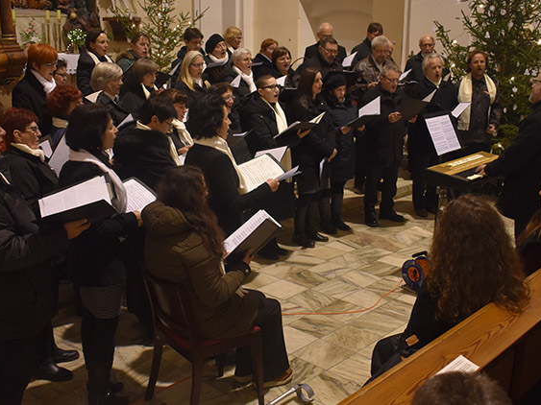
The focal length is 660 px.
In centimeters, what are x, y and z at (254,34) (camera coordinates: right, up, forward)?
(-33, 336, 1310)

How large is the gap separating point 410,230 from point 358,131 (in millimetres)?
1230

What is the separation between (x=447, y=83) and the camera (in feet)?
24.9

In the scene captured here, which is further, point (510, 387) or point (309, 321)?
point (309, 321)

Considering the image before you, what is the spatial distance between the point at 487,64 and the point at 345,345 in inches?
195

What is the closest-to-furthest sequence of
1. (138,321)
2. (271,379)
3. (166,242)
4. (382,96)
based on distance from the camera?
(166,242), (271,379), (138,321), (382,96)

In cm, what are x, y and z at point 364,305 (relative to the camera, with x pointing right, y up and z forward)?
(75, -82, 526)

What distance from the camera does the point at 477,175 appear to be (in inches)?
225

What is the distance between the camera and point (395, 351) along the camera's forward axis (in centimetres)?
324

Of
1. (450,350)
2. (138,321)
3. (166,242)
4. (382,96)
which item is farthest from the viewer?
(382,96)

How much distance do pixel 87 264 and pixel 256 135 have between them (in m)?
2.94

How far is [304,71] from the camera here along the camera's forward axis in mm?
6559

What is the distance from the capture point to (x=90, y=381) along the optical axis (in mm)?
3608

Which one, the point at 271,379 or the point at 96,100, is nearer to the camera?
the point at 271,379

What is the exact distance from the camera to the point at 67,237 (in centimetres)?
292

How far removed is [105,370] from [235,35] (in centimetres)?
614

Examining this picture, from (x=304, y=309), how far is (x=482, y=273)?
234 cm

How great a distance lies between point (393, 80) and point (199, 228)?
4426mm

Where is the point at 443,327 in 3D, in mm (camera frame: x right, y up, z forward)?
(802, -582, 3069)

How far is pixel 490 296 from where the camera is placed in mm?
3056

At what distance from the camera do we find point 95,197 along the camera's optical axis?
2.90 metres

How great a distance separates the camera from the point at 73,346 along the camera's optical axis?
445cm

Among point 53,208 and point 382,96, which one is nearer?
point 53,208
